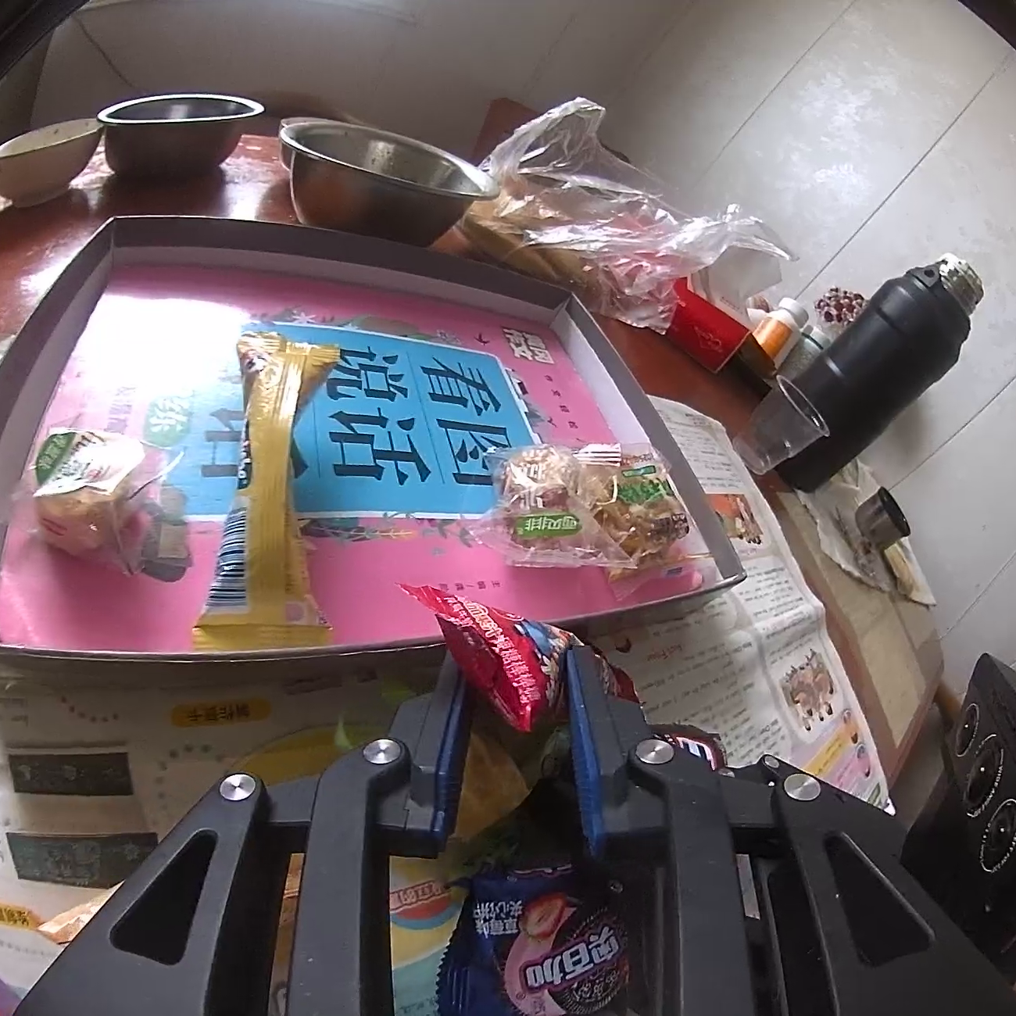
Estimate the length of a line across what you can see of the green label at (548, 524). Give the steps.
Actual size ≈ 2.4 cm
Edge pixels: (514, 524), (581, 524)
Size in pixels = 581 − 514 = 67 px
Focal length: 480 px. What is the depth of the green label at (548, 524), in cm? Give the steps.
Distance = focal length × actual size / size in pixels = 480 × 2.4 / 67 = 17.2 cm
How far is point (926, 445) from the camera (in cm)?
59.7
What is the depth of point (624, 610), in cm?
16.0
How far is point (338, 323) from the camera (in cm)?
21.6
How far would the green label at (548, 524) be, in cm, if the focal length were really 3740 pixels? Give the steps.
Distance = focal length × actual size / size in pixels = 3740 × 2.4 / 67 = 134.0 cm
